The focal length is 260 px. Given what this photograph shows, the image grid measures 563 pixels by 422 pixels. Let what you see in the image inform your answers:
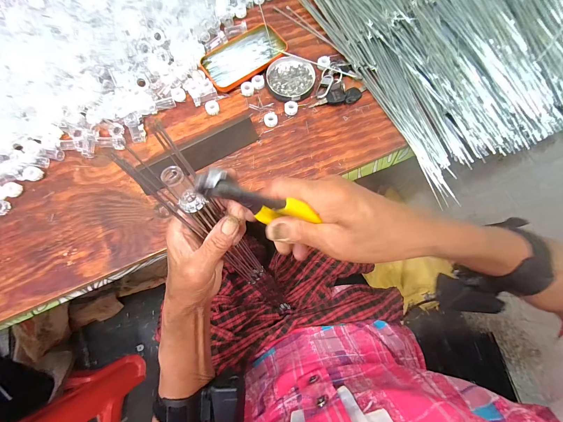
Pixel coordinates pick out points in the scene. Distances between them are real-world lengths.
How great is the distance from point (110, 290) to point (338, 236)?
106.3 cm

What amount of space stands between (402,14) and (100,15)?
0.506 meters

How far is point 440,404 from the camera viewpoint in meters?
0.209

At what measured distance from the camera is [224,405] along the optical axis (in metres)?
0.278

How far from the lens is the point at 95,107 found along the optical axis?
418 mm

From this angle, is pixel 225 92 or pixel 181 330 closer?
pixel 181 330

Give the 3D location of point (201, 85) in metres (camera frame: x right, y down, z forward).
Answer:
(-0.134, -0.211, 0.433)

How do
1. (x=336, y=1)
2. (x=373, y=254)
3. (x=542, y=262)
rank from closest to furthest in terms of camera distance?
1. (x=373, y=254)
2. (x=542, y=262)
3. (x=336, y=1)

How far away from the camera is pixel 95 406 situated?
762 millimetres

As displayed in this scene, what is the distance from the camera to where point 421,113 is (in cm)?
42.6

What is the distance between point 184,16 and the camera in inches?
17.61

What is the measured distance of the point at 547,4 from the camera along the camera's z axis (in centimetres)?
40.2

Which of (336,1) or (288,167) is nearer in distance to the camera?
(288,167)

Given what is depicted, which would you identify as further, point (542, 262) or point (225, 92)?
point (225, 92)

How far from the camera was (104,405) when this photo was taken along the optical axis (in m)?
0.783

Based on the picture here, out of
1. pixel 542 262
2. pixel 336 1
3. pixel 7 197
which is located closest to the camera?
pixel 542 262

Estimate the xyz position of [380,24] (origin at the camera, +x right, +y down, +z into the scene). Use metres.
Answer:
(0.170, -0.320, 0.443)

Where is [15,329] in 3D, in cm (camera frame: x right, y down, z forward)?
(-97.7, 43.7, 94.9)

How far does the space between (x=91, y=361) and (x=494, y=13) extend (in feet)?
5.034

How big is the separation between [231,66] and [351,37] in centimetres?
21.8

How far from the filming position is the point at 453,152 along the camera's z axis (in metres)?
0.414

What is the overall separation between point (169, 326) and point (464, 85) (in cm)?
53.5

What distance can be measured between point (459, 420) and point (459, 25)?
1.724 feet
